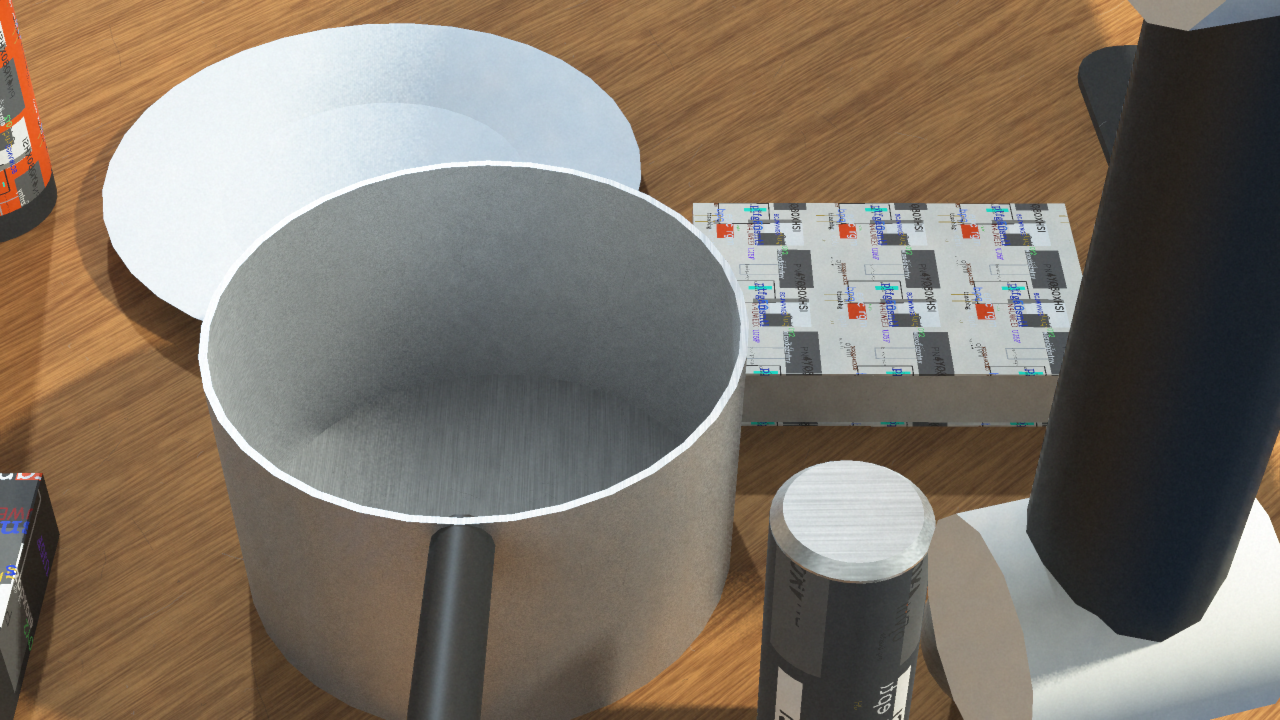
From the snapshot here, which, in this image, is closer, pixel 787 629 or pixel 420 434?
pixel 787 629

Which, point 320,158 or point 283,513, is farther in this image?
point 320,158

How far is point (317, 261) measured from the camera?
31.97 inches

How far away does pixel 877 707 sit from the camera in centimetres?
67.8

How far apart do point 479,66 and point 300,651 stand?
0.393 metres

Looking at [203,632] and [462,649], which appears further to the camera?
[203,632]

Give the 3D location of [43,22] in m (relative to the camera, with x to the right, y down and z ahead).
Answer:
(-0.323, -0.183, 1.103)

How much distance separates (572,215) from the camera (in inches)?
32.52

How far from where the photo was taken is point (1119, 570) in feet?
1.584

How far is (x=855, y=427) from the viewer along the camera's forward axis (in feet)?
2.855

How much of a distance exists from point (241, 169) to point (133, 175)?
0.052 m

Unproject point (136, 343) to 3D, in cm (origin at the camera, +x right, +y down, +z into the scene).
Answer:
(-22.5, -0.7, 91.0)

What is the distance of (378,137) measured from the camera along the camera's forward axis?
101.9 cm

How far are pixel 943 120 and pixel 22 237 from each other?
457 millimetres

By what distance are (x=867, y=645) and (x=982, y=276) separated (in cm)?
28.6

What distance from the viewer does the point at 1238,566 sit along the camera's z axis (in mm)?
506

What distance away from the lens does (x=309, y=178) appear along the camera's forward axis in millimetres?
993
